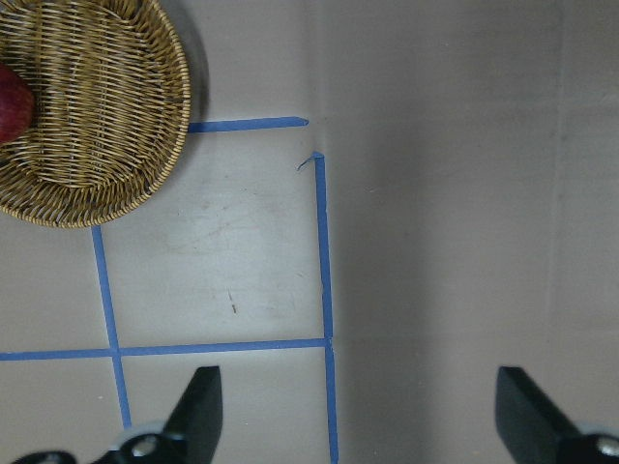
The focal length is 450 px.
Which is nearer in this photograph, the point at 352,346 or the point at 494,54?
the point at 494,54

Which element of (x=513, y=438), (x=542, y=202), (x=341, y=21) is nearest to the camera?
(x=513, y=438)

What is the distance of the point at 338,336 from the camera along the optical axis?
49.1 cm

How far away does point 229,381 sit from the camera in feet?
1.652

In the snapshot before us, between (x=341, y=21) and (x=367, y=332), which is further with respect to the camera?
(x=367, y=332)

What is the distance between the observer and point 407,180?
1.493ft

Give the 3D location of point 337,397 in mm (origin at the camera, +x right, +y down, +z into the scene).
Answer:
(28, 185, 506)

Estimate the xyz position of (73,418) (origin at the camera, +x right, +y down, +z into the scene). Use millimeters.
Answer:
(-276, 213, 517)

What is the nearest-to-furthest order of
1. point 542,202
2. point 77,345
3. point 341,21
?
point 341,21 < point 542,202 < point 77,345

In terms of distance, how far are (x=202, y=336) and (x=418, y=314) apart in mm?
236

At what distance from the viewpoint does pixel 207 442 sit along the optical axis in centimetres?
13.0

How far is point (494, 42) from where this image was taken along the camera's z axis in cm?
42.7

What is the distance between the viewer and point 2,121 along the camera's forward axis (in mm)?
389

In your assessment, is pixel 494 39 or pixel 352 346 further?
pixel 352 346

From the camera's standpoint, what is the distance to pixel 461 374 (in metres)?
0.497

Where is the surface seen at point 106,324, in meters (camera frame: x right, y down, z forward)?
(-0.225, 0.099, 0.492)

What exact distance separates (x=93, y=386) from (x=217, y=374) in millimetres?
443

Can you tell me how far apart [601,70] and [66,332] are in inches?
24.21

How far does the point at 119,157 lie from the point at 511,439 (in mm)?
427

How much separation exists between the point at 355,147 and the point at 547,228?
216mm

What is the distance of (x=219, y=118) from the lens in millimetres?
445

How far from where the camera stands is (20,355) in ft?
1.642

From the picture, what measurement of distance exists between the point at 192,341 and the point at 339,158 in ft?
0.839
